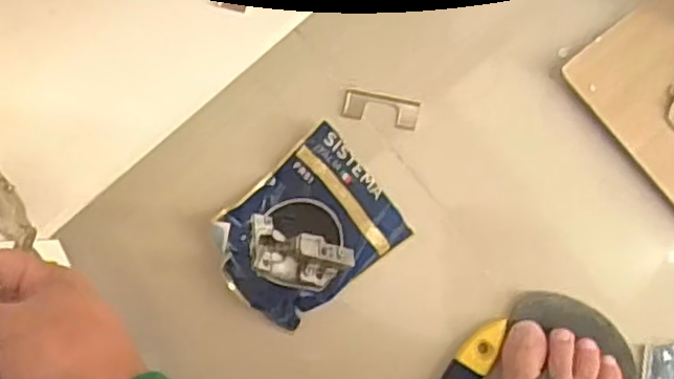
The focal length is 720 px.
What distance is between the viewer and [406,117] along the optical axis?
60.4 cm

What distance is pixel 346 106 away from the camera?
61.2 cm

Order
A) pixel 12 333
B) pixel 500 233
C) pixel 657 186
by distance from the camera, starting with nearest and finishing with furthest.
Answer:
1. pixel 12 333
2. pixel 657 186
3. pixel 500 233

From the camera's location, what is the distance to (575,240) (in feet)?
1.926

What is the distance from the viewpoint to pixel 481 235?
609mm

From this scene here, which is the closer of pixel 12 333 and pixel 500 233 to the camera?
pixel 12 333

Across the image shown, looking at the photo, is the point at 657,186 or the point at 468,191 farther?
the point at 468,191

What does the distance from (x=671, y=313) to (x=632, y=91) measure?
17.5cm

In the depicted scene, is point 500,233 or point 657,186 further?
point 500,233

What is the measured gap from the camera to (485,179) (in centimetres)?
60.6

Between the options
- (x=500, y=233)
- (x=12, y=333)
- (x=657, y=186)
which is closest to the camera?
(x=12, y=333)

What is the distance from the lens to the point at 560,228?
0.591 m

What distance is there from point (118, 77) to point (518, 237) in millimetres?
355

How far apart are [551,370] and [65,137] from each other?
0.426 m

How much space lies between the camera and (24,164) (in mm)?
583

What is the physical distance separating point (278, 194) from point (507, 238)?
198 mm

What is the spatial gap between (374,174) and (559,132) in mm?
155

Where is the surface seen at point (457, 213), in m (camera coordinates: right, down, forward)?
(0.104, 0.020, 0.615)

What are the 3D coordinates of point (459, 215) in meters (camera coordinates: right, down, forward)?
(0.105, 0.022, 0.614)

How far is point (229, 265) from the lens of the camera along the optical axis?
593mm

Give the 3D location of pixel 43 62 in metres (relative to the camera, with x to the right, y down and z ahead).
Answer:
(-0.237, -0.103, 0.579)

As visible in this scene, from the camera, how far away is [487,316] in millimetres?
607

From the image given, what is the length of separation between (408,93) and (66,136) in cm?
28.4
